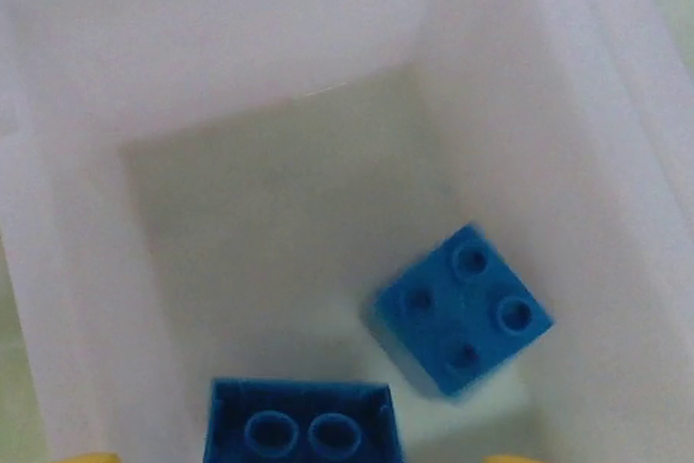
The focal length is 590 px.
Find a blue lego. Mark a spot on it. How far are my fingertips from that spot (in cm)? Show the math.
Where the fingertips would meet: at (299, 447), depth ≈ 9.5 cm
Blue lego: at (301, 454), depth ≈ 13.2 cm
Forward = object depth - fingertip depth = 13.2 - 9.5 = 3.7 cm
Right of the fingertips ≈ 0.1 cm
Down from the fingertips ≈ 1.3 cm
Straight-line distance = sqrt(forward^2 + right^2 + down^2) = sqrt(3.7^2 + 0.1^2 + 1.3^2) = 3.9 cm
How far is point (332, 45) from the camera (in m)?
0.17
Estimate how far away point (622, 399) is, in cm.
12.6
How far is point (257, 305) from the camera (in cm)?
18.0
